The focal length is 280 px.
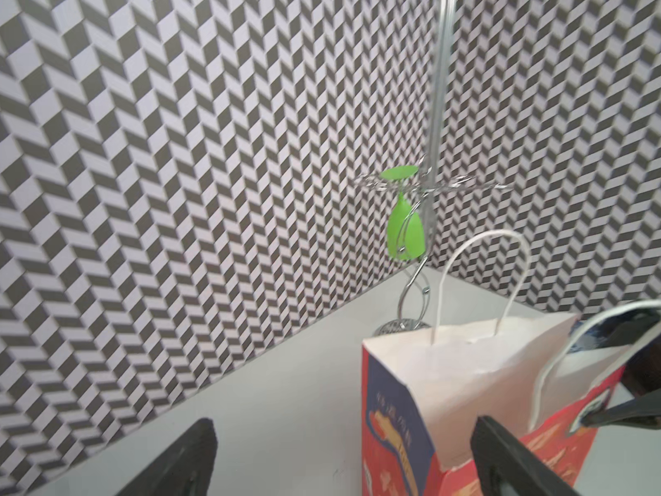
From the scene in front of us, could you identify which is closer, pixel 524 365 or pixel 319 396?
pixel 524 365

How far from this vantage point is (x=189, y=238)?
459 mm

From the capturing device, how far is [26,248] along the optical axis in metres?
0.34

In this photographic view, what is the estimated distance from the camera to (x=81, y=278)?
376mm

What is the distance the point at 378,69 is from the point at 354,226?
334mm

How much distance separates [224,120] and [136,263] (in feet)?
0.82

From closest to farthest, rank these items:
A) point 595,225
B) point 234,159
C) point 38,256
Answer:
point 38,256, point 234,159, point 595,225

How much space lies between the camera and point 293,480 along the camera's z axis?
0.38 meters

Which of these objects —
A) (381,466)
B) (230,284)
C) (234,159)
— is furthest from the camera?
(230,284)

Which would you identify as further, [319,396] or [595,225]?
[595,225]

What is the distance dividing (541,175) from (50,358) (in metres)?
0.98

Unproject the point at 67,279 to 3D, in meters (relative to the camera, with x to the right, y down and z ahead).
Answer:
(-0.349, 0.041, 0.367)

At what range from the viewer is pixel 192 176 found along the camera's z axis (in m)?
0.44

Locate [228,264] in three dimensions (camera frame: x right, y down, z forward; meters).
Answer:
(-0.189, 0.032, 0.517)

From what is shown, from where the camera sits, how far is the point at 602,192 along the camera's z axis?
598 mm

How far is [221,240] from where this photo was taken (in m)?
0.50

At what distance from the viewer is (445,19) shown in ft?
2.32

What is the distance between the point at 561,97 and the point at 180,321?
87.4 cm

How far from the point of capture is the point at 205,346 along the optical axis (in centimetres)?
52.5

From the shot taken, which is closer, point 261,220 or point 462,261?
point 261,220

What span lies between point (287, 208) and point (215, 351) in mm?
307

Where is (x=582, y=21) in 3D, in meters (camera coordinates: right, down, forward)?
(0.482, -0.408, 0.561)

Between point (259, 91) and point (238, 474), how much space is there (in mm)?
562
